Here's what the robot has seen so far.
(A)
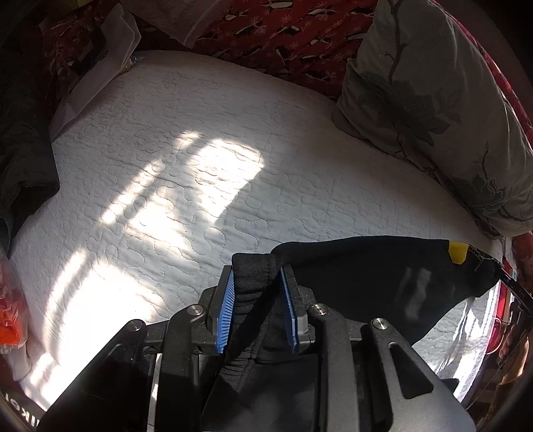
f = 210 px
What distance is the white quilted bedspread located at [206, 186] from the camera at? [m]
Roughly 0.215 meters.
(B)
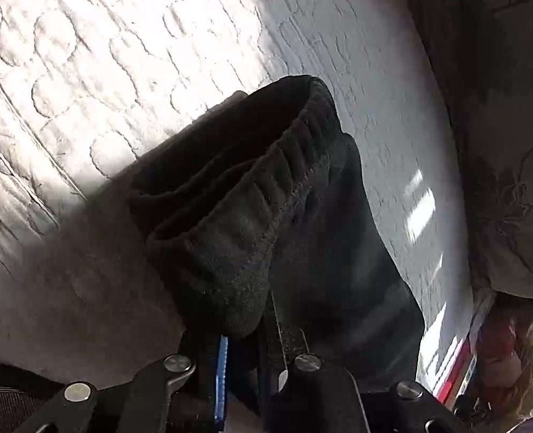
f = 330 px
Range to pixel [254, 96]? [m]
The depth is 0.145 meters.
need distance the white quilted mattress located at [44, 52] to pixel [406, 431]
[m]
They're about 0.157 meters apart.
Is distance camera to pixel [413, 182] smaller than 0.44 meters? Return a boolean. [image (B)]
True
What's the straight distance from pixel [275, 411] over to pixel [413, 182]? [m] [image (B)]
Looks like 0.287 meters.
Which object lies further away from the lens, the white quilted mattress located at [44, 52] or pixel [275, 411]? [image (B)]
I'd go with the white quilted mattress located at [44, 52].
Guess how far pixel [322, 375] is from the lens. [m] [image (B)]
I'd say 0.071 meters.
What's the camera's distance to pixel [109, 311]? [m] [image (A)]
About 0.156 meters.
